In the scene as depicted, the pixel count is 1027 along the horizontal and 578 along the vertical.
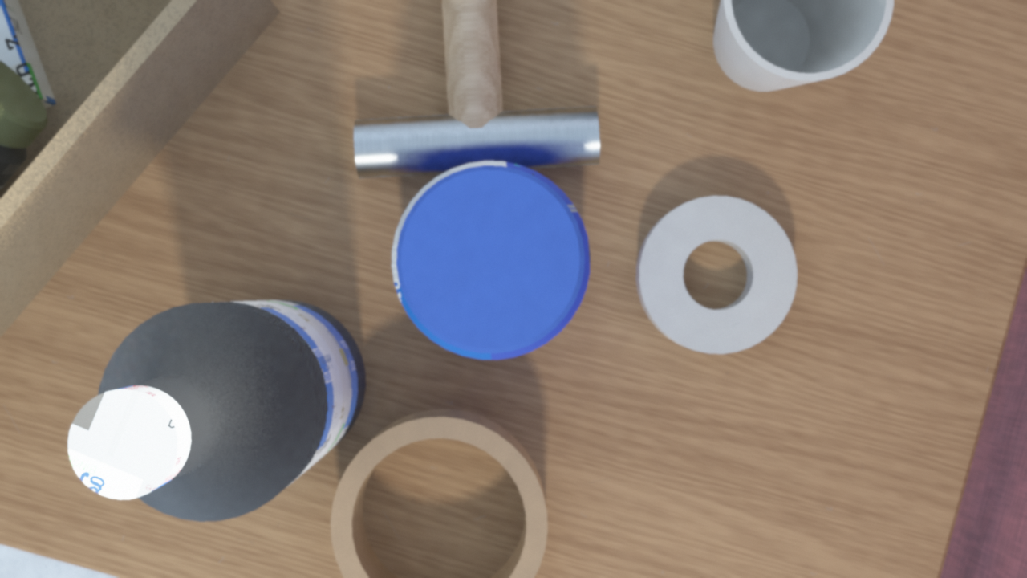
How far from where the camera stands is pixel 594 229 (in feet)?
2.389

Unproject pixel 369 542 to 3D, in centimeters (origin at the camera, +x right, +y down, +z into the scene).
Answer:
(-6.7, 11.8, 72.8)

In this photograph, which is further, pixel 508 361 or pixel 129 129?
pixel 508 361

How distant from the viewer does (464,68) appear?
0.703m

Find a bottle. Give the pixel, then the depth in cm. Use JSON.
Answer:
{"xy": [219, 407], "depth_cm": 48.8}

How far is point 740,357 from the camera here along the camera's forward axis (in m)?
0.728

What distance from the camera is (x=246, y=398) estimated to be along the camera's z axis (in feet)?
1.655

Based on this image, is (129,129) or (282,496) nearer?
(129,129)

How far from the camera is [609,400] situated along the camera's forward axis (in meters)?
0.728

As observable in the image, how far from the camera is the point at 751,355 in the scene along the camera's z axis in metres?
0.728

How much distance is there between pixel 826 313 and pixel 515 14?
0.201 m

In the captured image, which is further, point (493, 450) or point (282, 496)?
point (282, 496)

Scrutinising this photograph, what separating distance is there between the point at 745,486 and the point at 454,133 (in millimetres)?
212

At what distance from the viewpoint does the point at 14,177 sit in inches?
28.55

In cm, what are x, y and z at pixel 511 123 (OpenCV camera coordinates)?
(-0.1, -7.5, 70.3)

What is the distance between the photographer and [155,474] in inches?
16.80

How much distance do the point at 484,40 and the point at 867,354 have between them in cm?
22.9

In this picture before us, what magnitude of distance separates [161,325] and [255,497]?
0.066m
